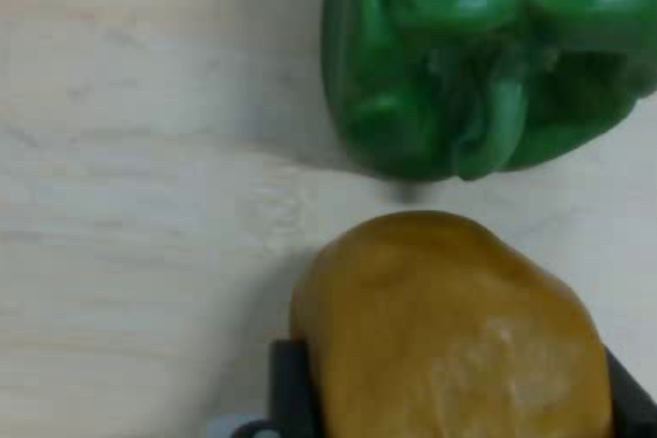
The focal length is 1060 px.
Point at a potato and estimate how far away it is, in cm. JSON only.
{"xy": [465, 377], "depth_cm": 15.7}
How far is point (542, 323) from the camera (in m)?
0.163
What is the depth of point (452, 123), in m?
0.184
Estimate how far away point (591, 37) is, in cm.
15.6
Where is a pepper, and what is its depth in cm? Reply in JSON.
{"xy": [501, 2], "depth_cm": 15.3}
